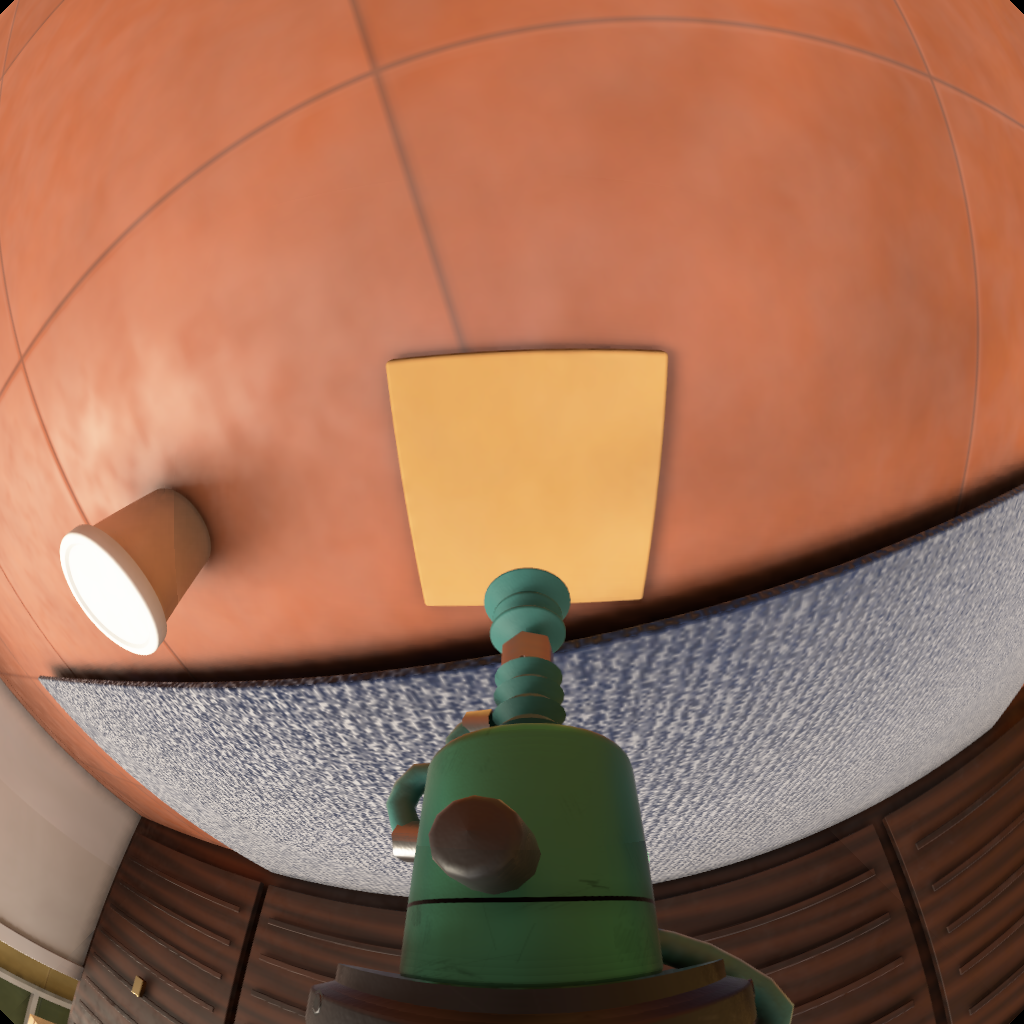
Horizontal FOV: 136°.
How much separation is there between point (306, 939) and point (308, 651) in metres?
0.727

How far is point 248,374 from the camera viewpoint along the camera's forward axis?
0.532 feet

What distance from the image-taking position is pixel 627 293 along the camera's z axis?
14.7 cm

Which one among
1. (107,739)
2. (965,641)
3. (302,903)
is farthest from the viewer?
(302,903)

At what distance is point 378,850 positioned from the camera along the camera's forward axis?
0.371 meters

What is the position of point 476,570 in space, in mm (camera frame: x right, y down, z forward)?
(-16, 27, 199)

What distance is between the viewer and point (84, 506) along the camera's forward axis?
19.6 cm

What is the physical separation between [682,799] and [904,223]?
0.426 meters

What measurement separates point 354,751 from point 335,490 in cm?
18.7

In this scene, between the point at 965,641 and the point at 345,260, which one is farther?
the point at 965,641

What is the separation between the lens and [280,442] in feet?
0.583

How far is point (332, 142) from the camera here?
0.116m

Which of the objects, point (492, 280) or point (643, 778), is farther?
point (643, 778)

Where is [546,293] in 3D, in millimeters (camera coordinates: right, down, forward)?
(13, -83, 149)

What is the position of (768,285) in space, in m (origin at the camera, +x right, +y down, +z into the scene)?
(0.107, -0.095, 0.140)

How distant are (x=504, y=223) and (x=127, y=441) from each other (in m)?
0.231

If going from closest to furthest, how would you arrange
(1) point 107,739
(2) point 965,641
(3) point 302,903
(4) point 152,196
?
(4) point 152,196 < (2) point 965,641 < (1) point 107,739 < (3) point 302,903

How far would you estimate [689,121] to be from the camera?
11.0 cm

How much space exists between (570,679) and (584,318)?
168mm

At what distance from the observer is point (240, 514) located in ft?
0.643

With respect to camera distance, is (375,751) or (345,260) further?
(375,751)

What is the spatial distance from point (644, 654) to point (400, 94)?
272 mm

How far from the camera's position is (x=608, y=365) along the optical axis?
0.154 metres
